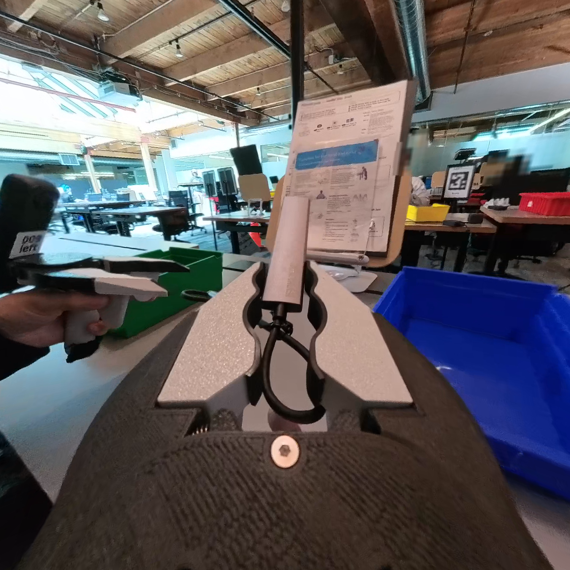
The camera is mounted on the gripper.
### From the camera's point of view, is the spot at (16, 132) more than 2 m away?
yes

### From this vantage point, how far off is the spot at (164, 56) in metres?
It's 4.67 m away.

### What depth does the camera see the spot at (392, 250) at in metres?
0.52 m or so.

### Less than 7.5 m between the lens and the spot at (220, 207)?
yes

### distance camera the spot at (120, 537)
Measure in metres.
Estimated at 0.04 m.

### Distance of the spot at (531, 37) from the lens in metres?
I'd say 4.20 m.

